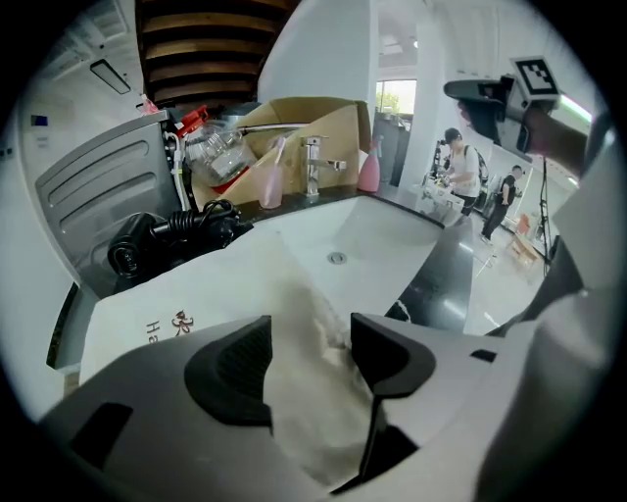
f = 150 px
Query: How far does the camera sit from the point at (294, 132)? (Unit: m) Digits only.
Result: 0.347
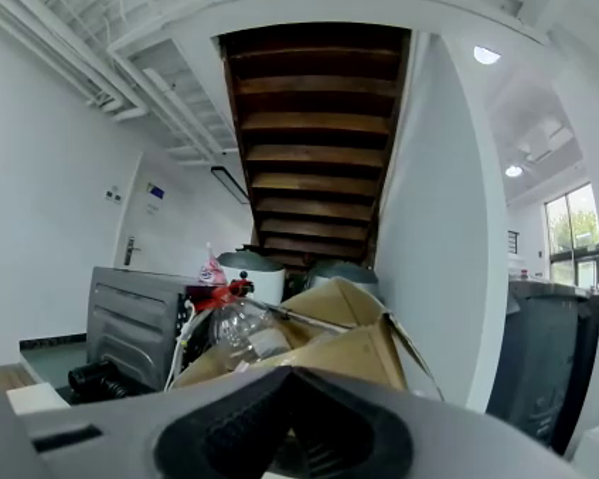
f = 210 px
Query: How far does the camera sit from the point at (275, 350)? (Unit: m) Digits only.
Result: 0.670
